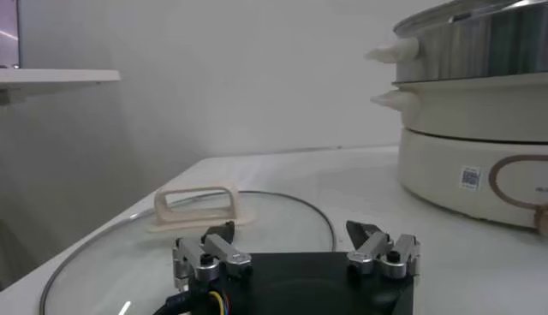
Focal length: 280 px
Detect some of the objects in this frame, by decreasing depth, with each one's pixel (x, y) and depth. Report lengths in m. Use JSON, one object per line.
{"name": "white wall shelf", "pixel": [14, 84], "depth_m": 0.353}
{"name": "glass pot lid", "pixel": [126, 269], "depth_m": 0.274}
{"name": "metal steamer pot", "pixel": [455, 39], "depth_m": 0.267}
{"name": "white electric cooker", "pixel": [471, 95], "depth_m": 0.267}

